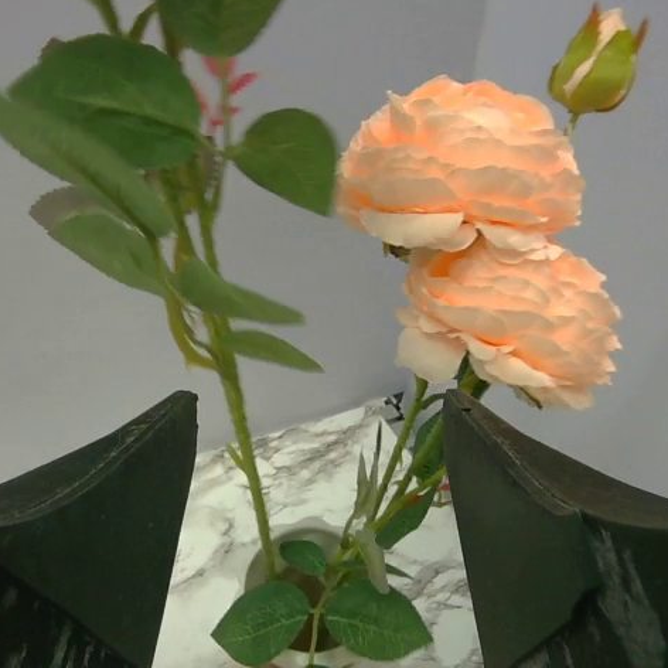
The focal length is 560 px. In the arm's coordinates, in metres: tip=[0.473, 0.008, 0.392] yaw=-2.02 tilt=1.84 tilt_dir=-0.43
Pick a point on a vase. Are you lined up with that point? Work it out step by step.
Vase: at (313, 530)
Spot straight below the gripper: (303, 646)
Error right in the picture ≈ 0.003 m
Error up in the picture ≈ 0.059 m
Picture right, in the arm's axes = (cos(yaw), sin(yaw)) = (cos(-2.02), sin(-2.02)) = (-0.434, -0.901)
Picture up, in the arm's axes = (-sin(yaw), cos(yaw)) = (0.901, -0.434)
Move = error right × picture right + error up × picture up = 0.003 × (-0.434, -0.901) + 0.059 × (0.901, -0.434) = (0.052, -0.028) m
Goal = tip + move = (0.473, 0.008) + (0.052, -0.028) = (0.525, -0.020) m
Distance to move = √(0.052² + (-0.028)²) = 0.059 m
Lined up (within 0.02 m)? 0.059 ≥ 0.02, so no
